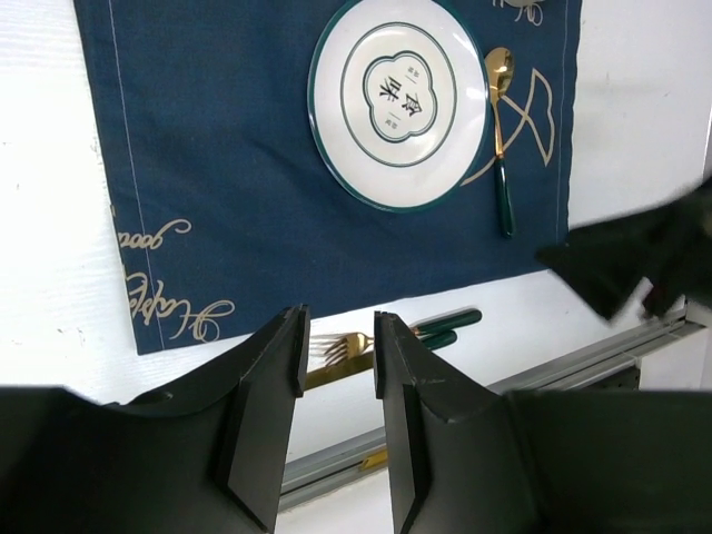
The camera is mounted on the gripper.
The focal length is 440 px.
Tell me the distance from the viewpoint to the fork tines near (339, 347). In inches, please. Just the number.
16.0

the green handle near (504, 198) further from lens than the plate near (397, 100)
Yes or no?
yes

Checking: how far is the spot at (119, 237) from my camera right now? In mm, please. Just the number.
299

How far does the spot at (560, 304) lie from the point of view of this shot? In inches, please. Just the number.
21.3

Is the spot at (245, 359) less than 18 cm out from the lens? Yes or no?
yes

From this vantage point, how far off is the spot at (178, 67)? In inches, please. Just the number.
11.6

